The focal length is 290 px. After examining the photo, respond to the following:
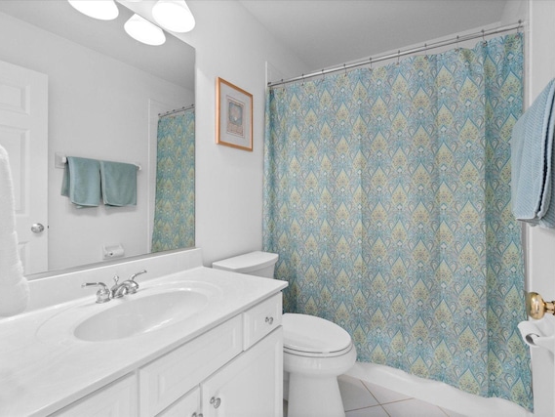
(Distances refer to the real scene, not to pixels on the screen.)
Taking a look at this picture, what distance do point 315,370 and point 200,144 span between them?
130 cm

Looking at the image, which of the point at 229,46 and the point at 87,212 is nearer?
the point at 87,212

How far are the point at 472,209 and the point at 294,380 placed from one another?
1293mm

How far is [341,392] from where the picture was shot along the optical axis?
178 centimetres

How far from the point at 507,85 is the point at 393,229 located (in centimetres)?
94

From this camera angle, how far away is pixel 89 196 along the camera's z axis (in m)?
1.13

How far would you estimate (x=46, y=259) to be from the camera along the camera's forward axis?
1.00 meters

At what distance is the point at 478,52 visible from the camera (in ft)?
4.89

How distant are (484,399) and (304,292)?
1.13 metres

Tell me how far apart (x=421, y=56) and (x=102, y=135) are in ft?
5.64

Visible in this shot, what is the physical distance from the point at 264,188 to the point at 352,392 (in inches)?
56.9

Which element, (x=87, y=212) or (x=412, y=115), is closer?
(x=87, y=212)

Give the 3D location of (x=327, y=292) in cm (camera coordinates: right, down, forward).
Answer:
(34, 57, 193)

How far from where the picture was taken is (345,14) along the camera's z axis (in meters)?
1.98

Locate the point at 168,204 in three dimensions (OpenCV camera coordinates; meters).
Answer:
(-0.55, -0.02, 1.45)

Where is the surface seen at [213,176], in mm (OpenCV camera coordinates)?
(-376, -188, 1689)

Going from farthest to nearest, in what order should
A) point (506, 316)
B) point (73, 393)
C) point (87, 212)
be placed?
point (506, 316) → point (87, 212) → point (73, 393)

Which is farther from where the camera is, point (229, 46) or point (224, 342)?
point (229, 46)

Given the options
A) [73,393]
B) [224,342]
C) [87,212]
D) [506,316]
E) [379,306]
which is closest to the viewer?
[73,393]

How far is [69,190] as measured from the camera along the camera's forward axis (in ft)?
3.50

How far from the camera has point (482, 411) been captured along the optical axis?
153 cm

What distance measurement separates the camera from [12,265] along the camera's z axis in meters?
0.52

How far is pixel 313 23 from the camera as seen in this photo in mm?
2095
